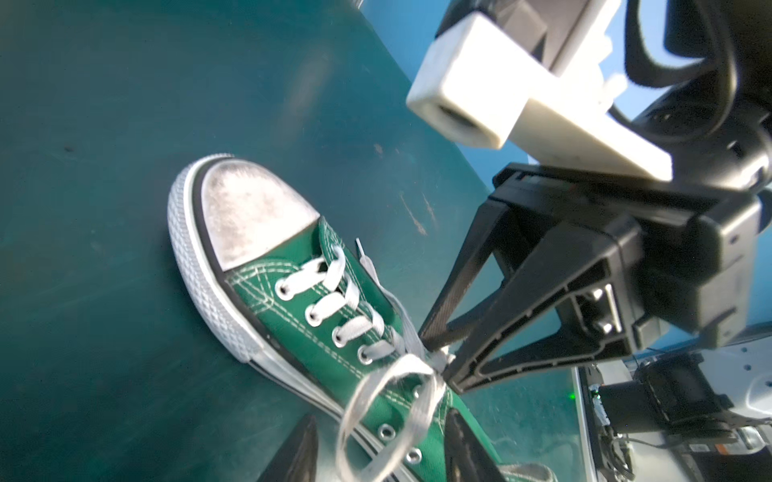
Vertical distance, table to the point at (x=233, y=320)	2.6cm
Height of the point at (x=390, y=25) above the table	1.6cm
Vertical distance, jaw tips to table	6.8cm
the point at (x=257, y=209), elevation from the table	4.0cm
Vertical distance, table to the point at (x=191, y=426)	0.0cm
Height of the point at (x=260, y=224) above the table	3.9cm
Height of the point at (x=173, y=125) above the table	0.0cm
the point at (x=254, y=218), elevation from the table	3.9cm
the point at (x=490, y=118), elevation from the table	13.8cm
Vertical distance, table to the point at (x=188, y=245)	3.0cm
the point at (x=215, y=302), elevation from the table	2.6cm
